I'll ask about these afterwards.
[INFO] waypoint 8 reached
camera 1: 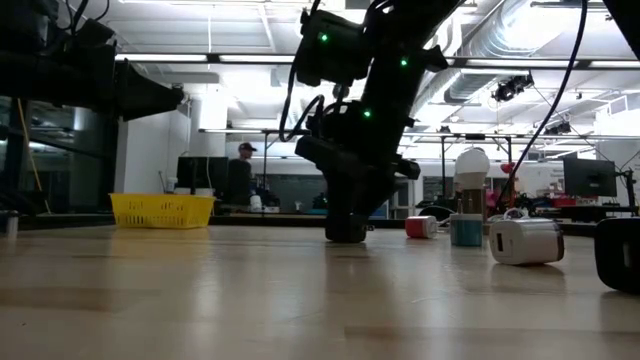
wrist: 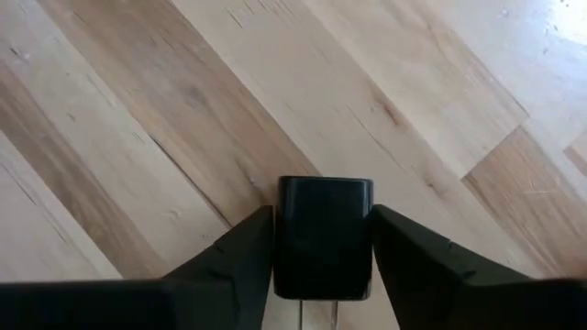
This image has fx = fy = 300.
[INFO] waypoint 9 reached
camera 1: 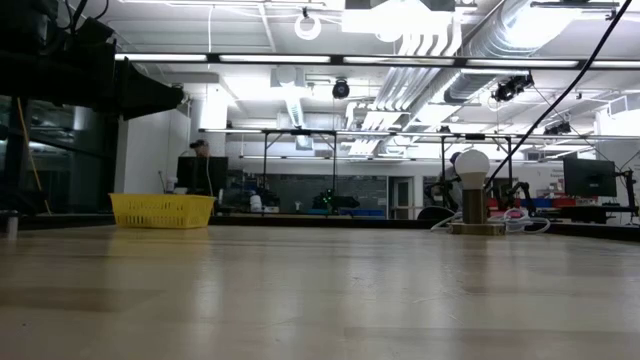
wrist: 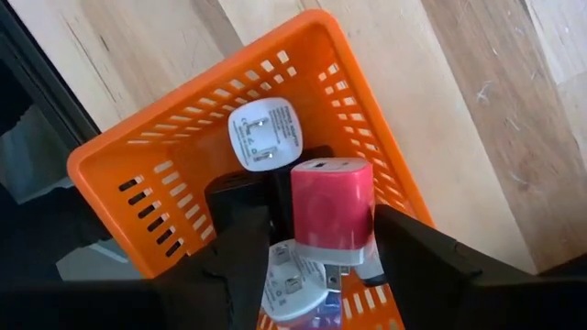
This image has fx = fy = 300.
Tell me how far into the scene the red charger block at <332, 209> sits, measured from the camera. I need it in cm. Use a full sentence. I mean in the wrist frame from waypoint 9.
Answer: The distance from the camera to the red charger block at <332, 209> comes out to 10.0 centimeters.
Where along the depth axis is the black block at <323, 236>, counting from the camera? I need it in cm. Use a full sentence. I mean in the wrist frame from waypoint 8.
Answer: The black block at <323, 236> is at a depth of 9.7 centimeters.
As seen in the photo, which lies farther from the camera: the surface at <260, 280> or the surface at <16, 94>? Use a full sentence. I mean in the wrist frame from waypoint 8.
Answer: Between the surface at <260, 280> and the surface at <16, 94>, the more distant from the lens is the surface at <16, 94>.
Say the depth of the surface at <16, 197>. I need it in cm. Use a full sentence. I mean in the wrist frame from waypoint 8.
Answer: The camera is separated from the surface at <16, 197> by 12.3 centimeters.
